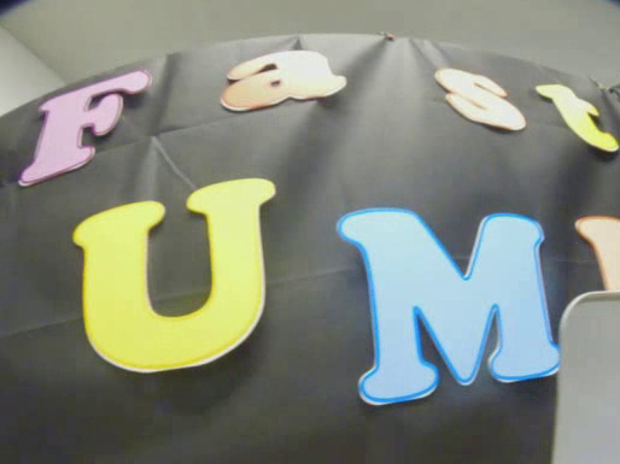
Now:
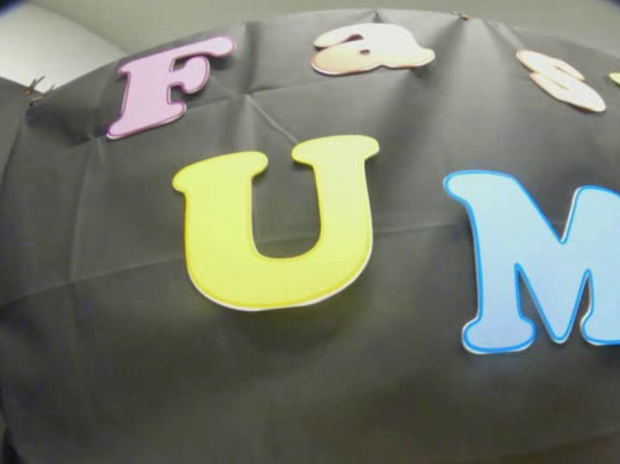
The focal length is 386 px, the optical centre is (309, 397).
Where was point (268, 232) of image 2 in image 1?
[162, 288]
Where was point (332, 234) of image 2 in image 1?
[223, 289]
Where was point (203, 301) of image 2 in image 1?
[102, 362]
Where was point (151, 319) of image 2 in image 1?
[55, 379]
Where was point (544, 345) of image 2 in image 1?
[449, 388]
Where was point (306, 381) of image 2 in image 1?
[205, 438]
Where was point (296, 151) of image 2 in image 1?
[191, 199]
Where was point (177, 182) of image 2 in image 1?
[77, 236]
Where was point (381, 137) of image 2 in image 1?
[280, 179]
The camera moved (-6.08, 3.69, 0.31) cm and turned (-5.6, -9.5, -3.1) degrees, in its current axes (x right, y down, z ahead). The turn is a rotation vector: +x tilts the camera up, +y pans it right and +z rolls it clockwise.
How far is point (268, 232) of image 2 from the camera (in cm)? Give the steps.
Same point in image 1: (162, 288)
Lens distortion: too large to triangulate
Depth by eye ≈ 56.5 cm
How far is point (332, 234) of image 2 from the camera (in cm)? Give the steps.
Same point in image 1: (223, 289)
Lens distortion: too large to triangulate
Depth by eye ≈ 55.3 cm
